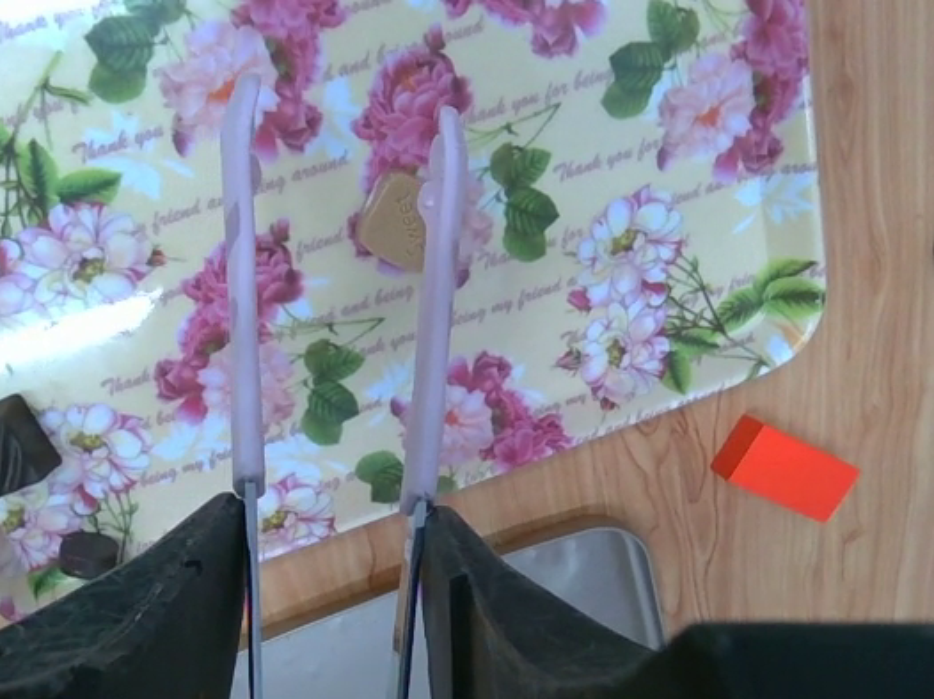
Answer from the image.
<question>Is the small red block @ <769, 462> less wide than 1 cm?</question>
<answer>no</answer>
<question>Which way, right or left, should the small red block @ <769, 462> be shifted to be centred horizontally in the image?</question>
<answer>left</answer>
